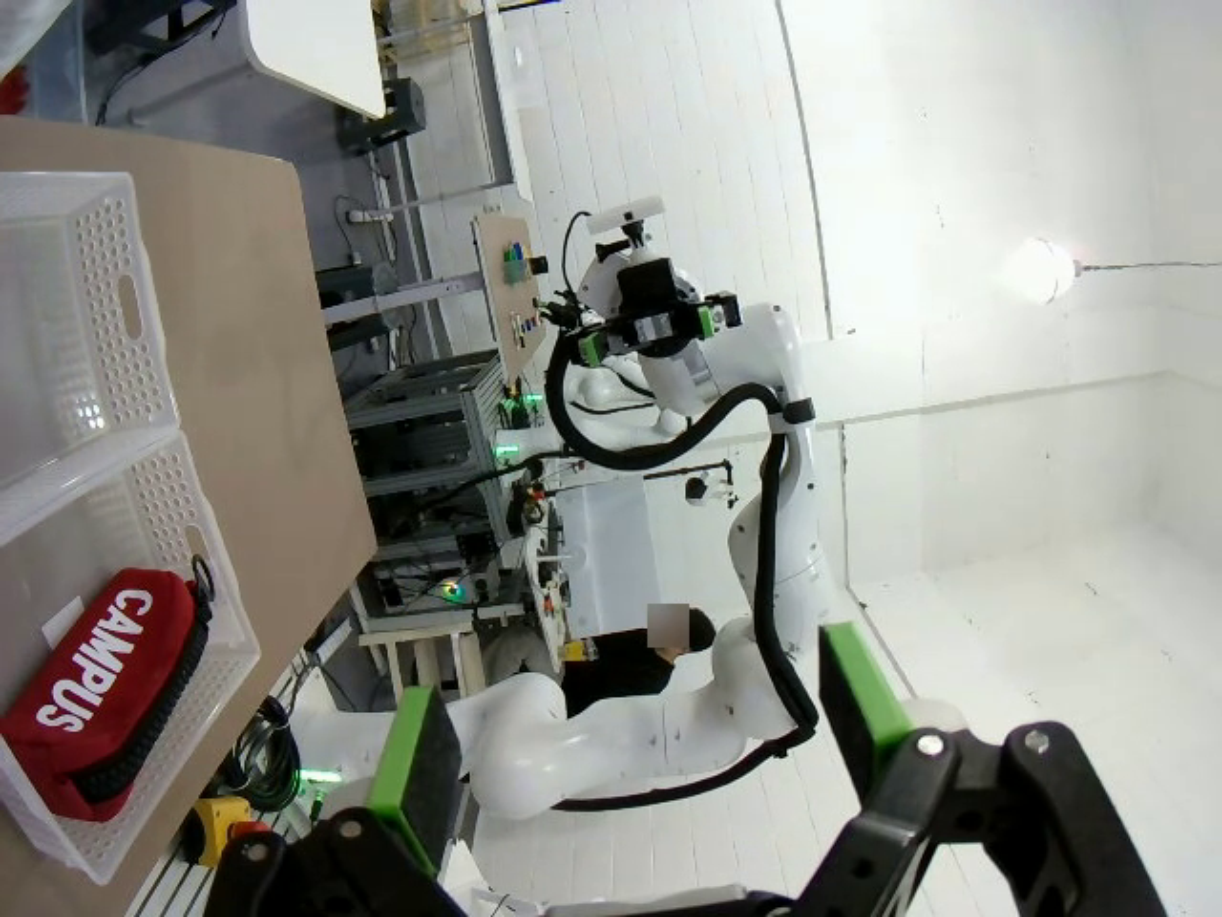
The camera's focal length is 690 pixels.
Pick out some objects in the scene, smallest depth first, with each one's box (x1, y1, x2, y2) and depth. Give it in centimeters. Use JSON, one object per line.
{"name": "red pencil case", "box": [0, 558, 214, 821], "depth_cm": 32.7}
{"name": "white plastic basket", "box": [0, 174, 260, 885], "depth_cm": 37.6}
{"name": "white table", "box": [128, 0, 386, 124], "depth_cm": 96.0}
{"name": "gray metal frame rack", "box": [344, 350, 510, 562], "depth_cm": 241.6}
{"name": "white table", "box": [523, 501, 569, 672], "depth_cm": 247.9}
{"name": "white round lamp", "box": [1004, 239, 1083, 304], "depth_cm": 286.8}
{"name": "white table", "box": [374, 0, 538, 214], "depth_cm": 297.9}

